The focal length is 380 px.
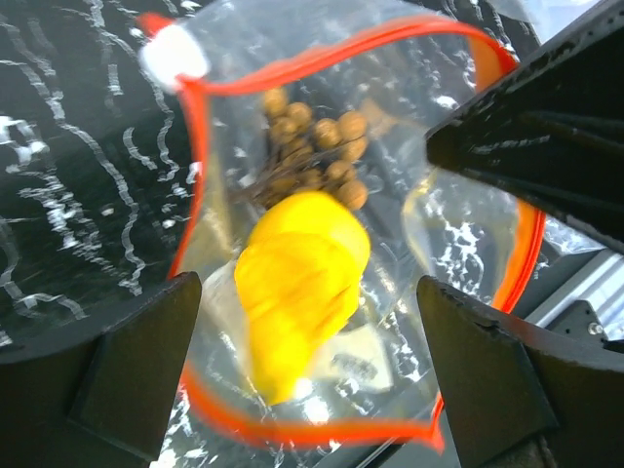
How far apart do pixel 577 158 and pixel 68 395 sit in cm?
12.3

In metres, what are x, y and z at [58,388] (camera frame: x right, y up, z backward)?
(-0.046, -0.028, -0.068)

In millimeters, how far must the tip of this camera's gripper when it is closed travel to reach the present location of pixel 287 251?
51

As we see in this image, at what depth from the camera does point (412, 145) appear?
41.1 centimetres

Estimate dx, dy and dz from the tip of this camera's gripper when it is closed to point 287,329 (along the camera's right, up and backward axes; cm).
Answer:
(-1.0, -2.2, -2.3)

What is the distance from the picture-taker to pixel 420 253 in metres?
0.401

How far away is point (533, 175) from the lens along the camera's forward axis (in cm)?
10.3

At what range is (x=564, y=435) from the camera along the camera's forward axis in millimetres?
65

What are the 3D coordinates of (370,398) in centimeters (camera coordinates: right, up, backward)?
(5.5, -15.7, -37.0)

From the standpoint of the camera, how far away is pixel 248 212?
350 mm

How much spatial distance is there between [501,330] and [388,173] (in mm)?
323

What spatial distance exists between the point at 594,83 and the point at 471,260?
0.363 m

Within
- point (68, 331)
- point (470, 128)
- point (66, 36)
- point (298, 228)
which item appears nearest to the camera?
point (68, 331)

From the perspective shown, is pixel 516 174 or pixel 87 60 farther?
pixel 87 60

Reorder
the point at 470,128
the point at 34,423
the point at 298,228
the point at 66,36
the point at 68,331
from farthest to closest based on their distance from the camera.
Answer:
the point at 66,36, the point at 298,228, the point at 470,128, the point at 68,331, the point at 34,423

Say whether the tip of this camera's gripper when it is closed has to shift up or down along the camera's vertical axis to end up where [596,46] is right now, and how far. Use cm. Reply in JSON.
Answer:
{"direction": "up", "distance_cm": 5.8}

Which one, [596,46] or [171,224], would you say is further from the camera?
[171,224]

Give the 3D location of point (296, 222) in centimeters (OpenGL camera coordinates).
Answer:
(-1.0, 0.9, -22.5)

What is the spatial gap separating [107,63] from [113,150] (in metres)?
0.077

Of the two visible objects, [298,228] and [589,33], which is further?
[298,228]

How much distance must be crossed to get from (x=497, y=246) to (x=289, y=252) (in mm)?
324

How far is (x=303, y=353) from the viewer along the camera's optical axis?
0.171 meters

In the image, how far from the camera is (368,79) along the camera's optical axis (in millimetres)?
402

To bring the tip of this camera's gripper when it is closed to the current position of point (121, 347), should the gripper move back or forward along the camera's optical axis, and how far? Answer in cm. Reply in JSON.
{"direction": "back", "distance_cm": 5.9}

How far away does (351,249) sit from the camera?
230mm

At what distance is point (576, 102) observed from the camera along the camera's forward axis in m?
0.085

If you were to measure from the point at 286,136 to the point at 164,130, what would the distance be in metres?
0.108
